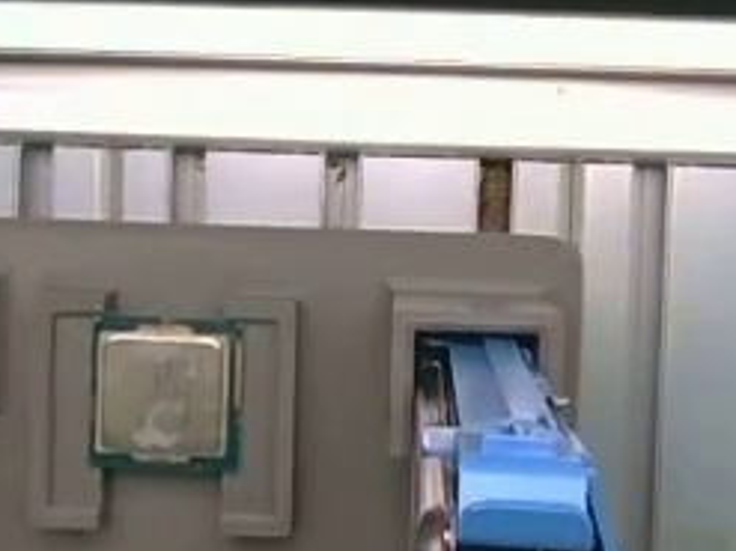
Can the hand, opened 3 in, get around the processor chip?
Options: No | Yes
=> Yes
